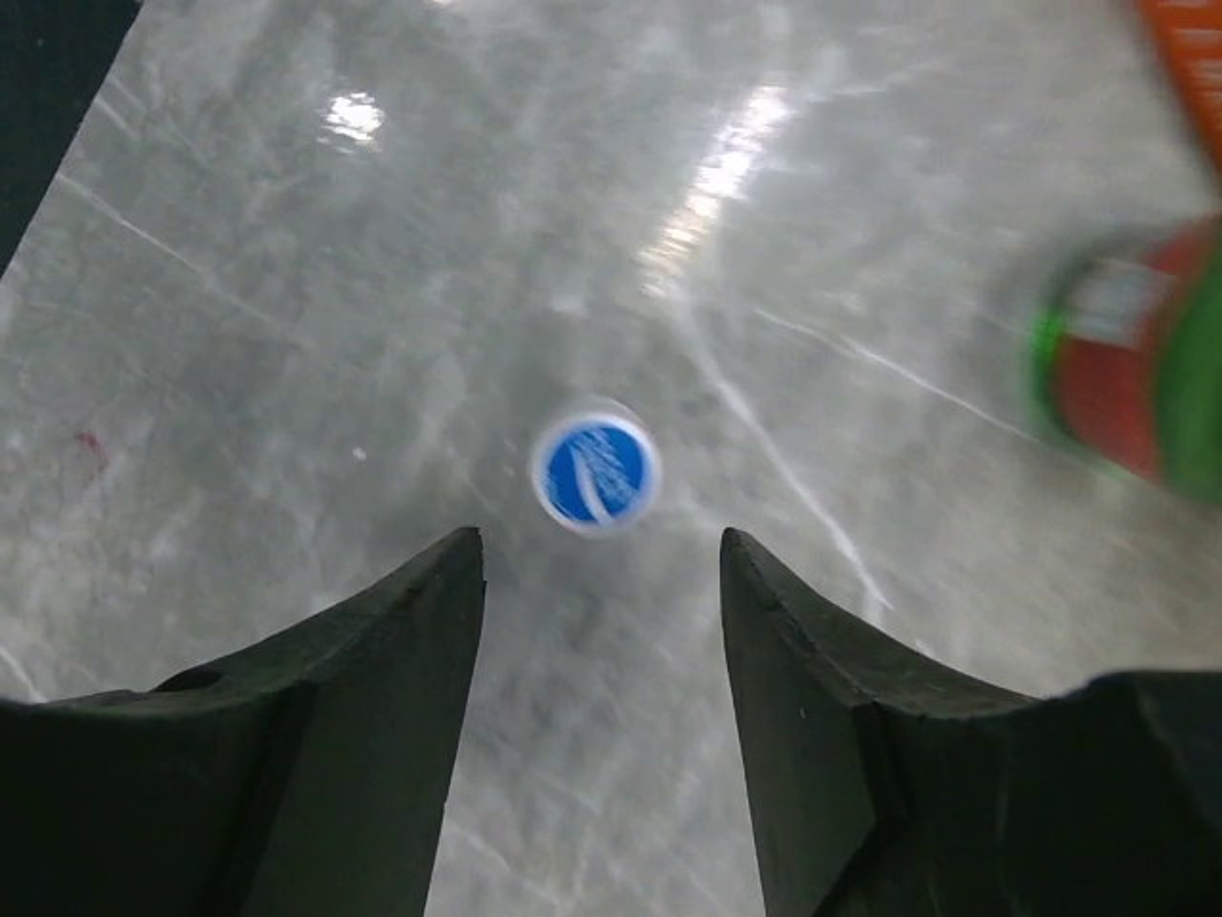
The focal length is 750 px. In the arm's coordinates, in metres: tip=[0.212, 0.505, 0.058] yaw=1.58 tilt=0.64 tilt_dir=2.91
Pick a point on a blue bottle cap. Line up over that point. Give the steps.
Blue bottle cap: at (596, 463)
Going straight down, the gripper lands at: (583, 506)
Error right in the picture: about 0.003 m
Error up in the picture: about 0.010 m
Picture right, in the arm's axes = (cos(yaw), sin(yaw)) = (cos(1.58), sin(1.58)) = (-0.009, 1.000)
Picture up, in the arm's axes = (-sin(yaw), cos(yaw)) = (-1.000, -0.009)
Move = error right * picture right + error up * picture up = 0.003 * (-0.009, 1.000) + 0.010 * (-1.000, -0.009) = (-0.010, 0.003) m
Goal = tip + move = (0.212, 0.505) + (-0.010, 0.003) = (0.202, 0.508) m
Length of the move = sqrt((-0.010)^2 + 0.003^2) = 0.010 m
Already lined up (within 0.02 m)? 0.010 < 0.02, so yes
